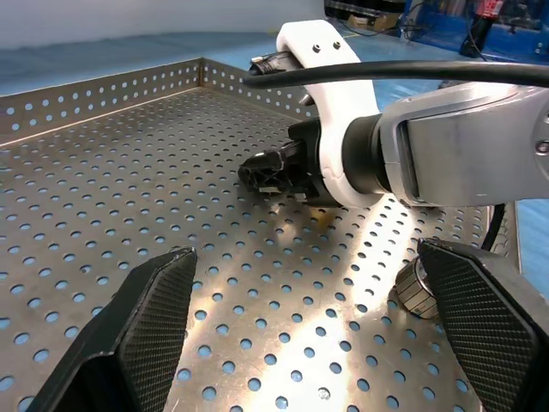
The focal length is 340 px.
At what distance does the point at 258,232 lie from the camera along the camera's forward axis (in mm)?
239

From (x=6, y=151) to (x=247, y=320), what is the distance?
0.26m

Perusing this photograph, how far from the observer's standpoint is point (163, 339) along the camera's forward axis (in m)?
0.08

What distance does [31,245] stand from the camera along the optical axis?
0.652 feet

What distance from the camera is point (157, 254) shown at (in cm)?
20.8

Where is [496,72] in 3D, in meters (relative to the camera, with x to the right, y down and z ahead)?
(0.071, -0.044, 0.107)

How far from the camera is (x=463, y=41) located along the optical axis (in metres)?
1.00

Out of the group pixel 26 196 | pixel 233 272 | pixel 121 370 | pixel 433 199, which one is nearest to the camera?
pixel 121 370

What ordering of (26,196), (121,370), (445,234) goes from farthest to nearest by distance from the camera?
(445,234) → (26,196) → (121,370)

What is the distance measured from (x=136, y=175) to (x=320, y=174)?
0.512 ft

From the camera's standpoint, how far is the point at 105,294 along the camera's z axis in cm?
18.0

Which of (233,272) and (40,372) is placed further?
(233,272)

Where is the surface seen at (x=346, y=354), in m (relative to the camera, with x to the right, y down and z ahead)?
(0.037, 0.075, 0.174)

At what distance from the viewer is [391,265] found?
9.19 inches

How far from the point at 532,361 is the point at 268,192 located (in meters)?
0.21

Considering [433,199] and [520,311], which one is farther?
[433,199]

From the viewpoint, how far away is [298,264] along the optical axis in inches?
8.66

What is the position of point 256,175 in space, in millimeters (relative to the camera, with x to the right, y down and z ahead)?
(-14, -26, 260)

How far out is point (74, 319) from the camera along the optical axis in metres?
0.17

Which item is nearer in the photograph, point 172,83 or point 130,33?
point 172,83

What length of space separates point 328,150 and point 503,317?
138 millimetres

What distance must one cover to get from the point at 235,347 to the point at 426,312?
0.11m

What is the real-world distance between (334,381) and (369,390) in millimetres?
17
